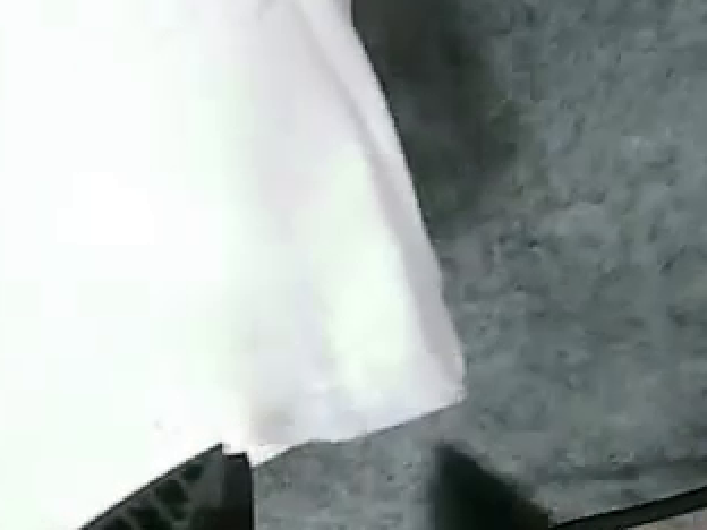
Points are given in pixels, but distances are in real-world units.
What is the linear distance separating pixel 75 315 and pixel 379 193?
5.2cm

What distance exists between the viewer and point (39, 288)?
15.9 cm

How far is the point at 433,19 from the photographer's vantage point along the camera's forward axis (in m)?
0.143

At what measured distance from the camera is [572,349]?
172mm

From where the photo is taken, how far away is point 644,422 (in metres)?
0.181

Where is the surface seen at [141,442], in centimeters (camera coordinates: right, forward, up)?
(-3.7, 17.6, -3.1)

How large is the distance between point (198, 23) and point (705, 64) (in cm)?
7.1

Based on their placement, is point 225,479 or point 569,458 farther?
point 569,458

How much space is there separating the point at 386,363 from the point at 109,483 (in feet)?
0.180

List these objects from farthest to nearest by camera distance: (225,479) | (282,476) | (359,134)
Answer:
(282,476) → (359,134) → (225,479)

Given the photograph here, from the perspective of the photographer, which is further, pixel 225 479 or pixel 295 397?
pixel 295 397

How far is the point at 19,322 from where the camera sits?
16.2 cm

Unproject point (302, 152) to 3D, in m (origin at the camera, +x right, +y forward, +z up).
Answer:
(-0.007, 0.151, 0.016)

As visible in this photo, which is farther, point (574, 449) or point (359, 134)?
point (574, 449)

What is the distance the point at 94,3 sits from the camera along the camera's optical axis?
5.46 inches

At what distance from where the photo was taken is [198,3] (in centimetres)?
14.0

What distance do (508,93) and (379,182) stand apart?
0.073 feet

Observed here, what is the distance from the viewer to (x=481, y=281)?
0.540 ft

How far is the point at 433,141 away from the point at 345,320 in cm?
3.3

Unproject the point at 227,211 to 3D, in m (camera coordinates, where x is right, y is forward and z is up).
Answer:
(-0.019, 0.155, 0.008)

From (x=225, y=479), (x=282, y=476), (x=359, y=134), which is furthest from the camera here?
(x=282, y=476)

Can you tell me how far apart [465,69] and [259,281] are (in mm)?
45

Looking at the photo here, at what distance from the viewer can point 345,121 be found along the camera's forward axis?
0.489ft
